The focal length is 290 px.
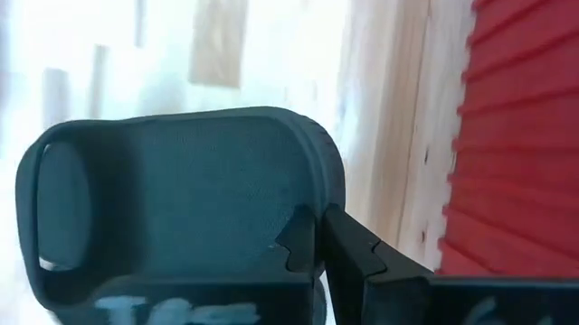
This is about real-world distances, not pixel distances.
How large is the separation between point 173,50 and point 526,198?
301 millimetres

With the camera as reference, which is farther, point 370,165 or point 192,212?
point 370,165

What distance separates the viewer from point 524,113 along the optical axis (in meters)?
0.20

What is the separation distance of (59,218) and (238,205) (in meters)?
0.11

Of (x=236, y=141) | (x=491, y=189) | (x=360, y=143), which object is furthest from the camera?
(x=360, y=143)

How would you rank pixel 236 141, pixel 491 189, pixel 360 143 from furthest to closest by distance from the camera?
pixel 360 143 → pixel 491 189 → pixel 236 141

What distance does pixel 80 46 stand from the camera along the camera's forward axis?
262 mm

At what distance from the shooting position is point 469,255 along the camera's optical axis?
24.3 centimetres

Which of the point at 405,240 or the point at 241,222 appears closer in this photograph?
the point at 241,222

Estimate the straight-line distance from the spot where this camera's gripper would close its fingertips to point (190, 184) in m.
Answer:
0.08

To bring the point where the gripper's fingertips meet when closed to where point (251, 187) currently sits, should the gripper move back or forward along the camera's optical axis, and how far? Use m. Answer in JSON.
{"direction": "forward", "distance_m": 0.032}

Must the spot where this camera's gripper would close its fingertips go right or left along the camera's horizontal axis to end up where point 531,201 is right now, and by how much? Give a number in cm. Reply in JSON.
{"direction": "right", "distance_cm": 14.6}

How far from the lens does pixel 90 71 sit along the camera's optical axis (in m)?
0.26

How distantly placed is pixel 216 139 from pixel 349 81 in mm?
171

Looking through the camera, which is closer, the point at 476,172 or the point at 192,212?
the point at 192,212

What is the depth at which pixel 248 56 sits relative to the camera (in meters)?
0.27

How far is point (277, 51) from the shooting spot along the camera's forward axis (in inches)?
10.61

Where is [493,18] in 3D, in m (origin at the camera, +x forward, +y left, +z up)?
(0.252, -0.177, 0.127)

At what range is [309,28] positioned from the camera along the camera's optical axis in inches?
10.60

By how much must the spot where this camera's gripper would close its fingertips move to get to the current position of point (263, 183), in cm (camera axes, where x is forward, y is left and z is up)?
(2.8, 2.3, 0.9)

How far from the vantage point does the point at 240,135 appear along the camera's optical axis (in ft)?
0.46

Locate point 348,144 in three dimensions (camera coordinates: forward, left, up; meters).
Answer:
(0.279, -0.056, 0.018)

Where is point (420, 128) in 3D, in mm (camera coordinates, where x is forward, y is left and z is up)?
(281, -126, 34)

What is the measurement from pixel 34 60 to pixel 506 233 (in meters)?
0.41

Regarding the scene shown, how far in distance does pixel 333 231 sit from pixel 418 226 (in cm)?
23.8

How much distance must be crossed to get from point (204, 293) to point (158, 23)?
0.29 metres

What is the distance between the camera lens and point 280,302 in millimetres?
36
